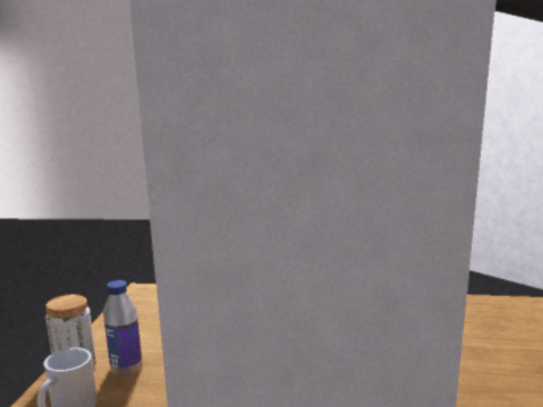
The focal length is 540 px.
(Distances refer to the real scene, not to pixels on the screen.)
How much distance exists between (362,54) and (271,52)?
0.153 feet

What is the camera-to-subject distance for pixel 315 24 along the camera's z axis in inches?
10.76

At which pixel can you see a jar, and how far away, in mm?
(70,324), 807 mm

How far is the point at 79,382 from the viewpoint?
72.6 cm

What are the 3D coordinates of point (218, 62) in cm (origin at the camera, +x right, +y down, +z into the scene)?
(-2.6, -6.9, 26.8)

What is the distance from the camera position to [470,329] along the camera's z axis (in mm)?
988

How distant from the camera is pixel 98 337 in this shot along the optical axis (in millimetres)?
968

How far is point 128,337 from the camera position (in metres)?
0.83

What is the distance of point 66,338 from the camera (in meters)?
0.81

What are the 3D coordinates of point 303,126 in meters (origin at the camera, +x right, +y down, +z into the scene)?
(0.016, -0.040, 0.284)

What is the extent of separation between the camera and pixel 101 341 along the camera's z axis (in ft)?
3.12

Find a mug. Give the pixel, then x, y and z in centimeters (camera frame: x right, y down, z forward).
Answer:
[69,385], at (-28.5, 25.6, 71.9)

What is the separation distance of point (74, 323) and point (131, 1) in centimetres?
66.9

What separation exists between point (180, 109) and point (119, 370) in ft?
2.23

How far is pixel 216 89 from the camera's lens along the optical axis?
0.889ft

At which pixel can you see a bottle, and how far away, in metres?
(122,331), 0.820 metres
